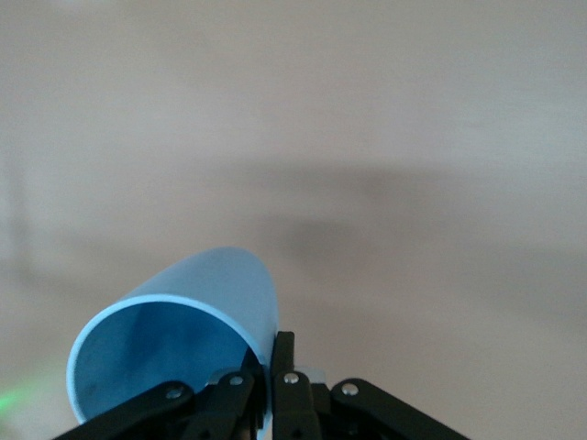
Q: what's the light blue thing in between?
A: the black gripper fingers, by its rim
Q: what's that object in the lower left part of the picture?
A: a blue cup
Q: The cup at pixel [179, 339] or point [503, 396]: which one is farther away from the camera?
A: point [503, 396]
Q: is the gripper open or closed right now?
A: mostly closed
